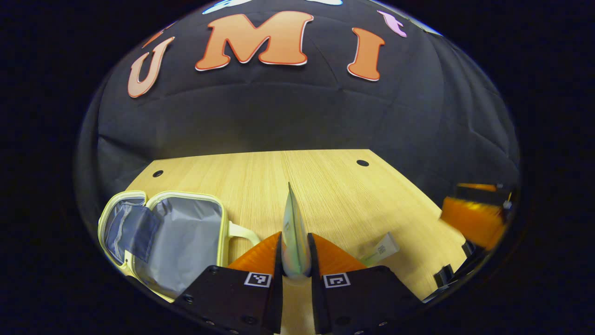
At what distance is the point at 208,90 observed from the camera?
0.384m

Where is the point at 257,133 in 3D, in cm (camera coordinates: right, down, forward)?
(-16.1, -17.1, 57.5)

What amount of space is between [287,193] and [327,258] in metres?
0.337

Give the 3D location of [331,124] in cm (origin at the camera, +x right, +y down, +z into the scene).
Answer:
(15.2, -22.4, 60.8)

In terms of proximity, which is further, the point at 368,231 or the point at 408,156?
the point at 408,156

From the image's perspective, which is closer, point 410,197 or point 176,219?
point 176,219

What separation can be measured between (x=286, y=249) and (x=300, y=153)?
0.594 m

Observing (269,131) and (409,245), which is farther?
(269,131)

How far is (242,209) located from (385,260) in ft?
1.205

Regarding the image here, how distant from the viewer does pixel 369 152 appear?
71.5 cm

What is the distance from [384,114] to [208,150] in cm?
87.2

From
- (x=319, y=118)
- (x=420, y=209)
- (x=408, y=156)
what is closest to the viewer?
(x=420, y=209)

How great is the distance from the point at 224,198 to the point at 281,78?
18.80 inches

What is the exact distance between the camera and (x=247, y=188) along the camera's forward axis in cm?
43.0

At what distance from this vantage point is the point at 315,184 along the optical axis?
46.1 centimetres

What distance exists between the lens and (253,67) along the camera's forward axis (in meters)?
0.367

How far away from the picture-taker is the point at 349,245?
0.264 meters

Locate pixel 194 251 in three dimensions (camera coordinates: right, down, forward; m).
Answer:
(-0.210, 0.189, 0.207)

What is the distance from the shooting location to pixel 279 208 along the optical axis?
0.362 metres

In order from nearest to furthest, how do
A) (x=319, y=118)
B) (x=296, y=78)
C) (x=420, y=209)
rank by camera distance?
(x=420, y=209) → (x=296, y=78) → (x=319, y=118)

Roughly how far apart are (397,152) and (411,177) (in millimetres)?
346

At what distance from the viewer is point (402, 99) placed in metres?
0.557

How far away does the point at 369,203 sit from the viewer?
38.5 centimetres
